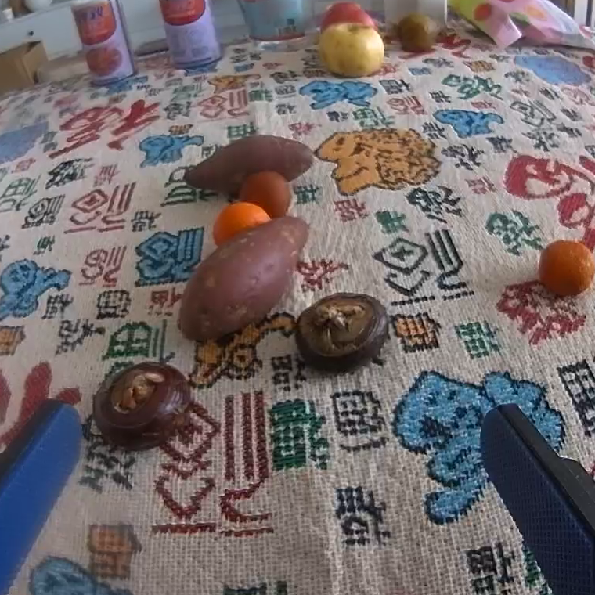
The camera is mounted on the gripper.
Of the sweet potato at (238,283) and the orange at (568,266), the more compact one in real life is the orange.
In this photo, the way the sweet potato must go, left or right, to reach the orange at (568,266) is right.
